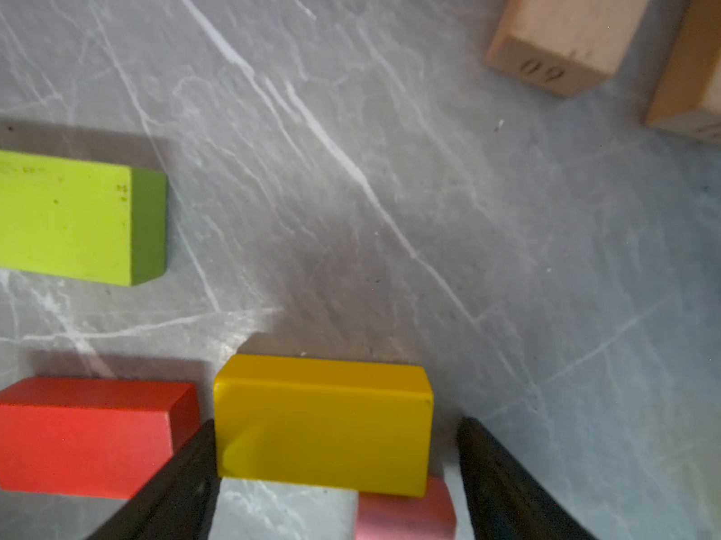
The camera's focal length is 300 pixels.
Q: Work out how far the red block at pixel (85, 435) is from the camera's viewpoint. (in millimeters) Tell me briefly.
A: Depth: 88 millimetres.
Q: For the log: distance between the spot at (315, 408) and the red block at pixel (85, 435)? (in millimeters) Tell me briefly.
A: Just about 72 millimetres.
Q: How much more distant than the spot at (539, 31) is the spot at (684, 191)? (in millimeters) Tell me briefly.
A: Something like 20 millimetres.
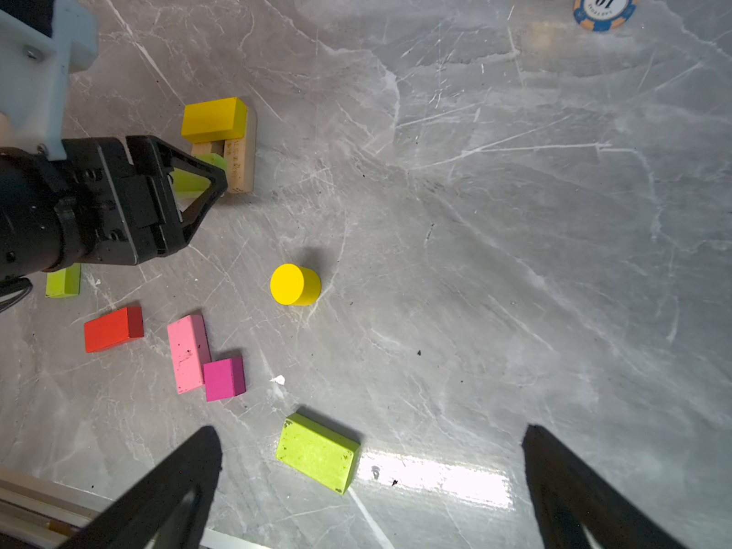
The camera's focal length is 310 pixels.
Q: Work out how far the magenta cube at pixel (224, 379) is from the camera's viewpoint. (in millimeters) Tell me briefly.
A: Depth: 266 millimetres.
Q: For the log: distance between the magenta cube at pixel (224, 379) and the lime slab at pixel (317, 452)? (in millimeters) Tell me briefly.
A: Just about 99 millimetres.
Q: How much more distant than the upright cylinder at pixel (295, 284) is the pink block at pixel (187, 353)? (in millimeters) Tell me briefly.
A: Something like 43 millimetres.
